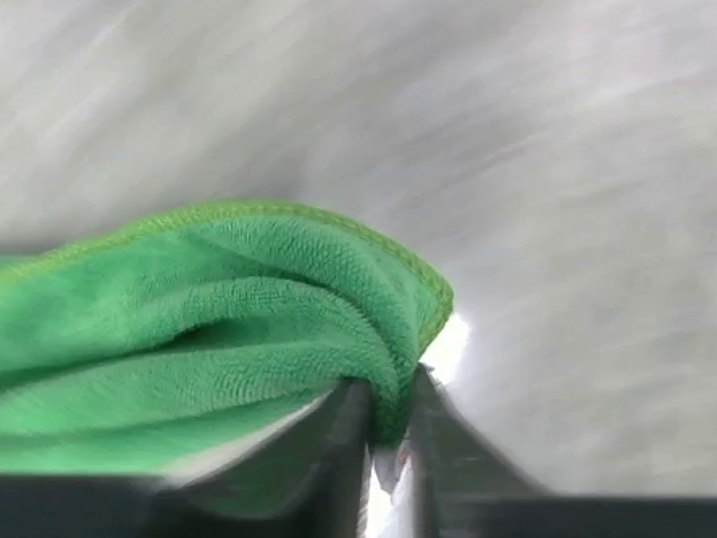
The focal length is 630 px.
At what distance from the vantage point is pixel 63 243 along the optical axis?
26.6 centimetres

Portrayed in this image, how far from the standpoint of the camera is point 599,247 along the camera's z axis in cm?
28.5

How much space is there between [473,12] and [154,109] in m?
0.14

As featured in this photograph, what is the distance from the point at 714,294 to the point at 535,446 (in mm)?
115

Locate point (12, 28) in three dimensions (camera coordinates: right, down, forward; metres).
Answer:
(-0.130, -0.091, 0.255)

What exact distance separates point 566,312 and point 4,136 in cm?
24.6

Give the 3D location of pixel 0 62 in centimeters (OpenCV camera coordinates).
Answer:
(-13.5, -7.8, 25.6)

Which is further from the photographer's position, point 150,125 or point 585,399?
point 585,399

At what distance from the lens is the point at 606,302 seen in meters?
0.29

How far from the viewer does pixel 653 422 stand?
298 millimetres

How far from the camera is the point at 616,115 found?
0.913 feet

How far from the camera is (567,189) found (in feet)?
0.92

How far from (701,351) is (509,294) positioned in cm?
10.5

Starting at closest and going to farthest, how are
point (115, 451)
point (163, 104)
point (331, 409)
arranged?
point (331, 409), point (115, 451), point (163, 104)

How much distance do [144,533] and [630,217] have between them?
286 millimetres

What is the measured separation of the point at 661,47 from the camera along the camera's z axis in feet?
0.91

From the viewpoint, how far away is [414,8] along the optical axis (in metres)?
0.27

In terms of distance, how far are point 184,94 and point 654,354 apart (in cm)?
24.2

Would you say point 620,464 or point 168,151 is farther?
point 620,464

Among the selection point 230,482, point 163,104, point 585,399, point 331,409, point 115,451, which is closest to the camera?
point 230,482

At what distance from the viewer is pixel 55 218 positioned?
264 mm

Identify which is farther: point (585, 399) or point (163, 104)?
point (585, 399)

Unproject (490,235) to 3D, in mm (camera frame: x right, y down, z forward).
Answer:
(59, -15, 280)
